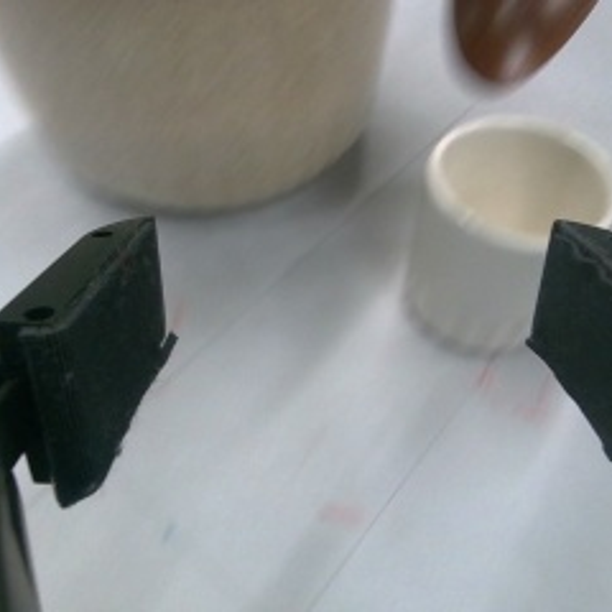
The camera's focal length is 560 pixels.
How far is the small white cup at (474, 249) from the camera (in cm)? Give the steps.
Real size ≈ 8.9 cm
Edge pixels: (420, 321), (566, 128)
Apparent size = √((566 − 420)² + (321 − 128)²) = 242 px
Distance from the camera = focal length × real size ÷ apparent size = 560 × 8.9 ÷ 242 = 20.6 cm
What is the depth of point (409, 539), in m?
0.183
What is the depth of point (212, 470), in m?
0.196
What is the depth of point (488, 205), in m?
0.222
